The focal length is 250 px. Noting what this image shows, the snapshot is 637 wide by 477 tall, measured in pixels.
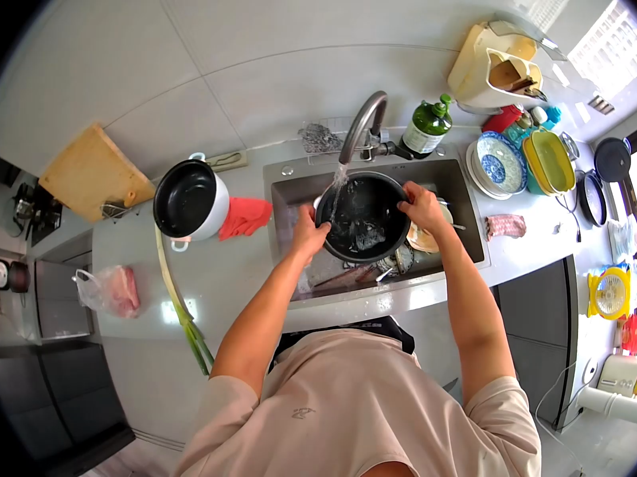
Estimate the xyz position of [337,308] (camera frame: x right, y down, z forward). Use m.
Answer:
(0.050, 0.197, 0.665)

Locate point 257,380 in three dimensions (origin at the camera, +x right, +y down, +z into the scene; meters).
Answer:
(-0.100, 0.223, 0.329)

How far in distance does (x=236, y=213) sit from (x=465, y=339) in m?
0.656

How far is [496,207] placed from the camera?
27.57 inches

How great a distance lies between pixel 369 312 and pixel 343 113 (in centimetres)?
56.3

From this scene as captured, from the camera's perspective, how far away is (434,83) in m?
0.521

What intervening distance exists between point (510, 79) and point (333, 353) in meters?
0.657

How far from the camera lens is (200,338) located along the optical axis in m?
0.652

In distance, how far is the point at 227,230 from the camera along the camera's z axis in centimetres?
68.7

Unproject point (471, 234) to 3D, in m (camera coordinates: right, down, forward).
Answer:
(0.507, -0.013, 0.703)

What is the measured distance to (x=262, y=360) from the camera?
35.7 centimetres

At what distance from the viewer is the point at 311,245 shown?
1.647ft

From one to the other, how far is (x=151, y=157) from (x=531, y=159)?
1359mm

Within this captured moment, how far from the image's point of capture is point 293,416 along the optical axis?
246 mm

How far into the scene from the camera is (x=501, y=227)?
0.641 m

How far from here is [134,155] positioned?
2.271 feet

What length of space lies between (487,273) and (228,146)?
917 millimetres
